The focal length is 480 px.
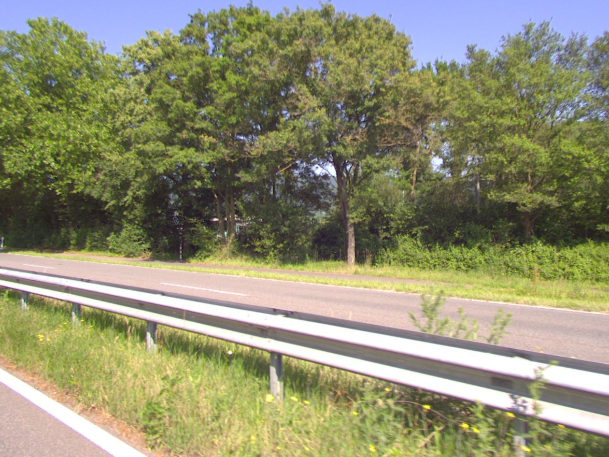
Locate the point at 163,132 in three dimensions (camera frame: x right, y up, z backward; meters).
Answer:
(-6.83, 4.52, -23.54)

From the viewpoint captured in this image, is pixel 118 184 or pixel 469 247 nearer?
pixel 469 247

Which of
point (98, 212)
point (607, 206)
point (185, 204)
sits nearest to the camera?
point (607, 206)

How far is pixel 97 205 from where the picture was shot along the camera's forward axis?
37403mm

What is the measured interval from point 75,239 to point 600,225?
3567cm

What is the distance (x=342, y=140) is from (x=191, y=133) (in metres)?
12.5

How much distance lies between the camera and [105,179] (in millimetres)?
32252

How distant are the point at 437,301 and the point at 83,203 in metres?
34.0

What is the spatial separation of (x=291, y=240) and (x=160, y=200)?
1327cm

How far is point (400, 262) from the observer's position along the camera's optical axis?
26.4 m

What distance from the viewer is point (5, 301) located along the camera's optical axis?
9.06 m

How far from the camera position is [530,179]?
23.7 m

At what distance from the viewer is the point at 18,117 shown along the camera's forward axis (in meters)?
33.1

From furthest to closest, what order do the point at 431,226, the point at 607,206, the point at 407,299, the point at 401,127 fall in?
1. the point at 431,226
2. the point at 607,206
3. the point at 401,127
4. the point at 407,299

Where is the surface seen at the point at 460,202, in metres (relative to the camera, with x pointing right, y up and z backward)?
(8.79, 1.45, -26.75)

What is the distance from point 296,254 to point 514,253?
10.6 metres

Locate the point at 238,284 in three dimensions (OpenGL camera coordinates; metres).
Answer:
(-2.15, -1.78, -16.01)

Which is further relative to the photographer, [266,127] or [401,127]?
[266,127]

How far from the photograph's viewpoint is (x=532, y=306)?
35.3 feet

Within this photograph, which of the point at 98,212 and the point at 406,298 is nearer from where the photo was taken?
the point at 406,298

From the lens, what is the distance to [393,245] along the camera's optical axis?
92.4ft

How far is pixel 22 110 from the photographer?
113ft

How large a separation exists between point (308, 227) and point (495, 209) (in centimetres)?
1143
